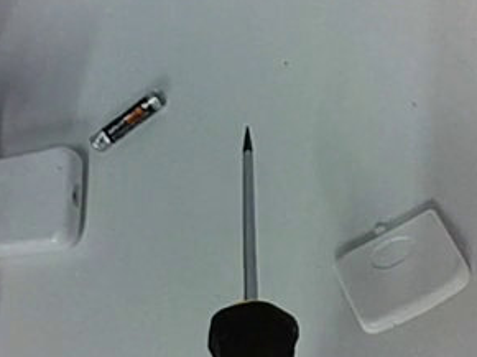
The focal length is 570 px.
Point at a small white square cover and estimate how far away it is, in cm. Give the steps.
Position in the image: (403, 268)
Edge pixels: (346, 298), (456, 243)
Apparent span = sqrt((456 - 346)^2 + (298 - 243)^2) = 123 px
True span: about 5.0 cm
Distance from the camera = focal length * true span / apparent span = 570 * 5.0 / 123 = 23.2 cm
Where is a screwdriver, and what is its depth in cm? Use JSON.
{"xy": [249, 344], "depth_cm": 10.0}
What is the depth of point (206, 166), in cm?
26.7
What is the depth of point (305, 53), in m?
0.27
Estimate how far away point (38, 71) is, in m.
0.33
